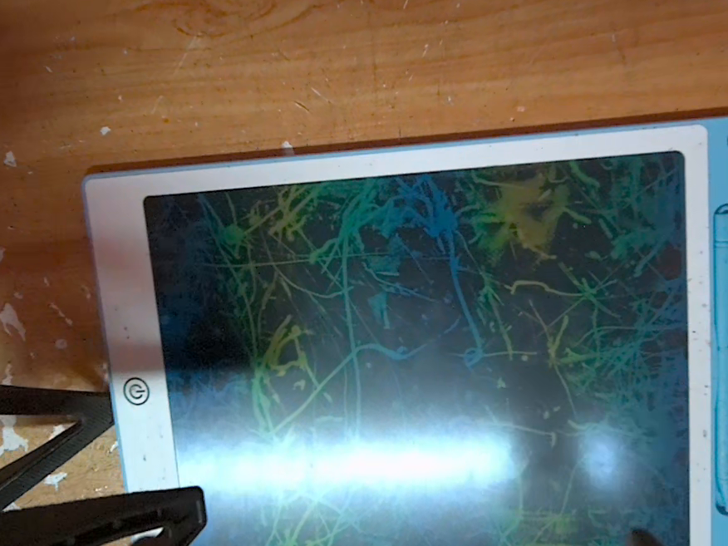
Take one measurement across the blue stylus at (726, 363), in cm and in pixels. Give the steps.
Physical size ≈ 12.5 cm
Edges: (726, 204), (727, 514)
Size in pixels = √((727 - 726)² + (514 - 204)²) = 310 px
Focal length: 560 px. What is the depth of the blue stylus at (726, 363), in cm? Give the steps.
Depth = focal length × physical size / size in pixels = 560 × 12.5 / 310 = 22.6 cm
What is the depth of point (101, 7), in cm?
24.6
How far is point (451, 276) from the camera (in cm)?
24.1
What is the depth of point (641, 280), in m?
0.232
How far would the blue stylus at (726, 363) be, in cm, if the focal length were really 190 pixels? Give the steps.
Depth = focal length × physical size / size in pixels = 190 × 12.5 / 310 = 7.7 cm
